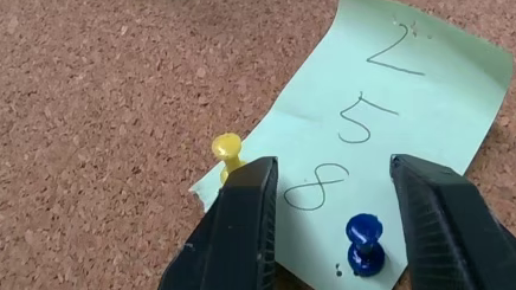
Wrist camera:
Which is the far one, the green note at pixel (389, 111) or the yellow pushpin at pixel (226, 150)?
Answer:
the green note
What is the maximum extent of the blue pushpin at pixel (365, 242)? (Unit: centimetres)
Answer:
1.3 cm
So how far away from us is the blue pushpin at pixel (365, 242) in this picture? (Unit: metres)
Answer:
0.088 m
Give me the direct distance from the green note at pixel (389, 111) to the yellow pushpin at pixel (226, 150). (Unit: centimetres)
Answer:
4.7 cm
